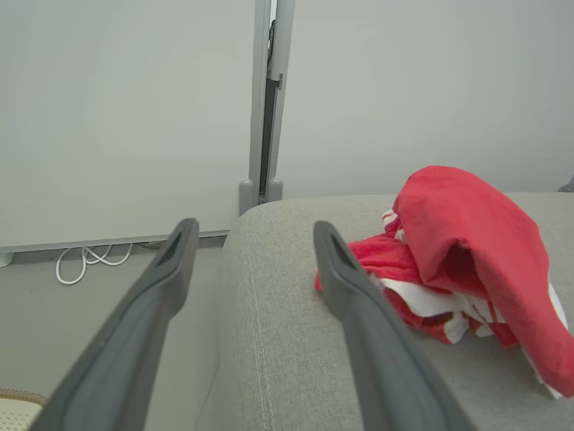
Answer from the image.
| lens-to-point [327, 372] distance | 25cm |
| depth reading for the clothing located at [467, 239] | 20cm |
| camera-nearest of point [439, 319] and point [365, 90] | point [439, 319] |
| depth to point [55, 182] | 63cm |
